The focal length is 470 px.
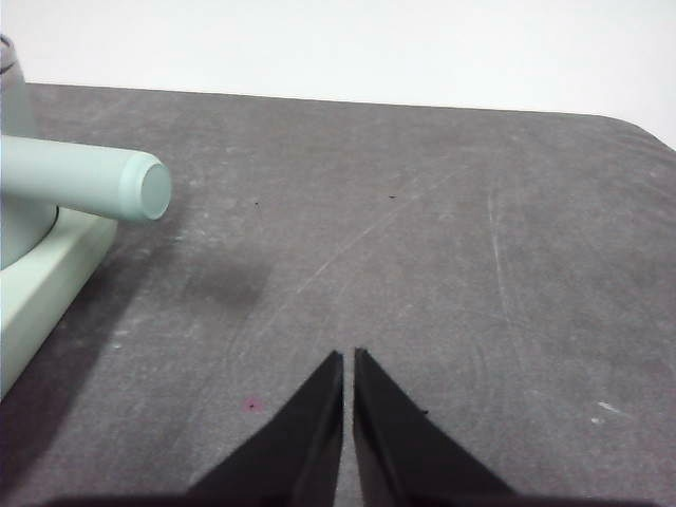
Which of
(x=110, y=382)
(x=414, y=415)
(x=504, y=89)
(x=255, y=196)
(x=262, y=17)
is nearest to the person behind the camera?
(x=414, y=415)

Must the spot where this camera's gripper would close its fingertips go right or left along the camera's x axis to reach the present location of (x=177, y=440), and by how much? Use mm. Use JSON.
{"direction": "left", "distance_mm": 81}

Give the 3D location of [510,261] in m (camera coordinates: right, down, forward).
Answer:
(0.128, 0.007, 0.373)

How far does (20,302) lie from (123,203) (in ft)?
0.253

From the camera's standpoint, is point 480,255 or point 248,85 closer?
point 480,255

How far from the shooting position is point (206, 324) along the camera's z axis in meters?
0.294

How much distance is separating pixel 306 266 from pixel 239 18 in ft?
1.447

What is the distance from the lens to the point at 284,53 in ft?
2.146

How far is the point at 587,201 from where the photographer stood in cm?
47.1

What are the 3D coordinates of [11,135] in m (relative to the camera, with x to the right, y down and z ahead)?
(-0.159, -0.055, 0.227)

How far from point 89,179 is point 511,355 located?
244 millimetres

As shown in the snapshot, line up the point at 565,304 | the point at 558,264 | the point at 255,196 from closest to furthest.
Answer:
the point at 565,304 < the point at 558,264 < the point at 255,196

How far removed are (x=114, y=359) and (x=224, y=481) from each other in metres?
0.228

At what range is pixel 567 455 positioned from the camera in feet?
0.773

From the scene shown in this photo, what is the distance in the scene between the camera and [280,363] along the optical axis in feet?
0.892

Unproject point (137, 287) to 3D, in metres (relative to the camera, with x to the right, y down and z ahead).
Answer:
(-0.139, 0.024, 0.318)

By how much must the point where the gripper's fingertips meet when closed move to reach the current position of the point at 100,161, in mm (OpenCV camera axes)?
(-103, -68, 77)

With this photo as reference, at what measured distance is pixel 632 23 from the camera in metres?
0.623

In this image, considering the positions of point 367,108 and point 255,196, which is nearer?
point 255,196

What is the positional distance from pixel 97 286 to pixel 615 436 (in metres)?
0.318

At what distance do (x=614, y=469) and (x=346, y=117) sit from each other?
50.7cm

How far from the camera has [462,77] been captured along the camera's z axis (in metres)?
0.667

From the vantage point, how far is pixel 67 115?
0.568 meters

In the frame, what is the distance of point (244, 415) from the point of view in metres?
0.242

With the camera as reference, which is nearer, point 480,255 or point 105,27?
point 480,255

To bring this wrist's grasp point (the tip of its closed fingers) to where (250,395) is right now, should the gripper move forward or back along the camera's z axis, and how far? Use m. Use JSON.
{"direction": "forward", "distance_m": 0.129}

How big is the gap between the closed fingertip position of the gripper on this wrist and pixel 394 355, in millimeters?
164
